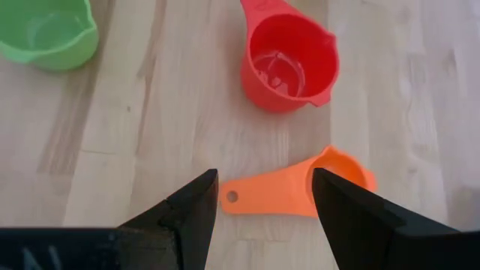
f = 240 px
If I want to set a napkin beside the red cup at (290, 58) on the side away from the green cup at (49, 31), which side of the red cup at (290, 58) is that in the image, right or left?
right
Which of the two gets the smaller horizontal pixel coordinate, the red cup at (290, 58) or the green cup at (49, 31)?
the green cup
